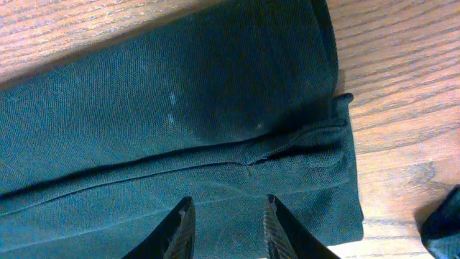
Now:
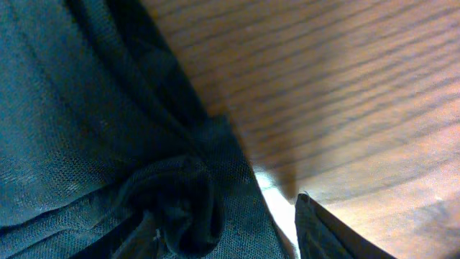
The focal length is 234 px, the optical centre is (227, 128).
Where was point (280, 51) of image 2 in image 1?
[340, 44]
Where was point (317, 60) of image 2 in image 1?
[364, 52]
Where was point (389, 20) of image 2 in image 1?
[419, 29]
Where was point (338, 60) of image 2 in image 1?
[378, 54]
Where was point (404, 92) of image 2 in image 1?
[420, 80]
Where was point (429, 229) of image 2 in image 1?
[419, 181]
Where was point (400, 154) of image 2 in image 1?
[409, 124]
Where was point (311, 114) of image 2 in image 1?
[353, 89]
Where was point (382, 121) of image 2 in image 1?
[400, 99]
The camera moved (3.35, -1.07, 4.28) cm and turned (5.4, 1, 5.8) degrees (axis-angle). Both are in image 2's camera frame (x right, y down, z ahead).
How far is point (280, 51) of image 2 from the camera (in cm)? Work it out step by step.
In image 1: (340, 44)
Lens distortion: small
With the camera's turn undone = (340, 44) rotated by (-5.4, -1, -5.8) degrees = (324, 58)
Shift in x = 324 - 280 = 44 px
Pixels from centre = 324 - 227 = 97 px
Depth = (focal length * move right - pixels from centre * move ahead) / shift = (234 * 3.35 - 97 * 4.28) / 44 = (783.9 - 415.16) / 44 = 368.74 / 44 = 8.4 cm
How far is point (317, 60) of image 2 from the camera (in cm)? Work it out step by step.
In image 1: (364, 52)
Lens distortion: small
With the camera's turn undone = (364, 52) rotated by (-5.4, -1, -5.8) degrees = (348, 64)
Shift in x = 348 - 317 = 31 px
Pixels from centre = 348 - 227 = 121 px
Depth = (focal length * move right - pixels from centre * move ahead) / shift = (234 * 3.35 - 121 * 4.28) / 31 = (783.9 - 517.88) / 31 = 266.02 / 31 = 8.6 cm
